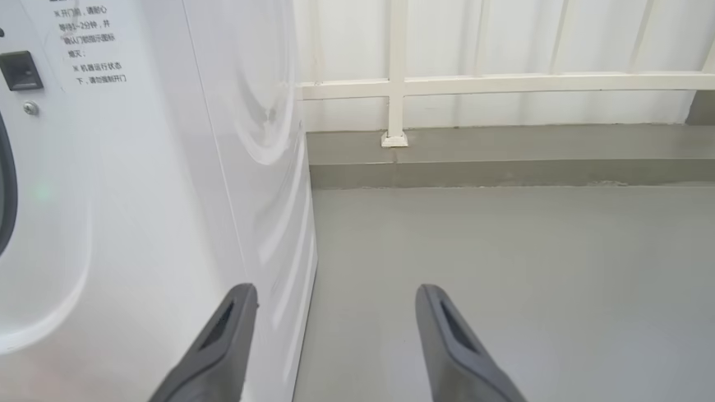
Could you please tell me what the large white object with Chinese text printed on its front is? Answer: It appears to be a front-loading washing machine or dryer.
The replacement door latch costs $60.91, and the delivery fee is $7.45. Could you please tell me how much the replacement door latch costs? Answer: The replacement door latch costs $60.91.
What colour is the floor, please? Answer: The floor is grey.
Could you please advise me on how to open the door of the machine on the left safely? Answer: Wait until the machine has stopped and its door has unlocked, then pull the door open gently without forcing it.
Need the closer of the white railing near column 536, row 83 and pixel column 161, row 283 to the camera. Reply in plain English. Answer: The closer one is pixel column 161, row 283.
